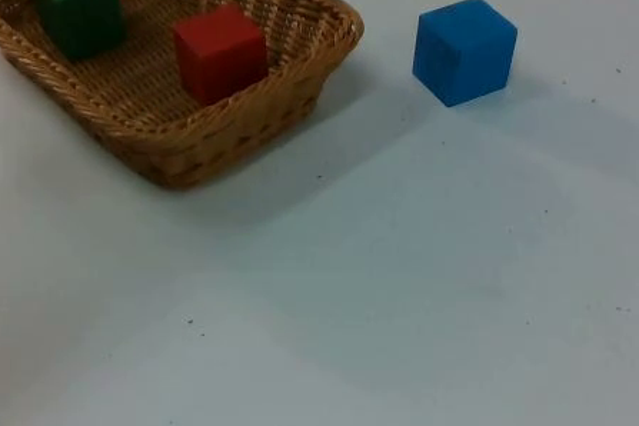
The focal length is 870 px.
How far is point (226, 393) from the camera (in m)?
0.470
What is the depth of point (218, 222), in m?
0.558
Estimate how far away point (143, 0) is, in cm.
71.7
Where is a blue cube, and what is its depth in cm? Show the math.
Pixel: (465, 42)
Opposite edges: (413, 68), (516, 33)
Apparent size = sqrt((516 - 413)**2 + (68 - 33)**2) = 109 px
True size ~ 7.5 cm
Depth = focal length * true size / apparent size = 870 * 7.5 / 109 = 59.9 cm
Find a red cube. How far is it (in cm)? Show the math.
Pixel: (219, 45)
Opposite edges: (180, 67), (263, 39)
Apparent size = sqrt((263 - 180)**2 + (67 - 39)**2) = 88 px
True size ~ 6.3 cm
Depth = focal length * true size / apparent size = 870 * 6.3 / 88 = 62.3 cm
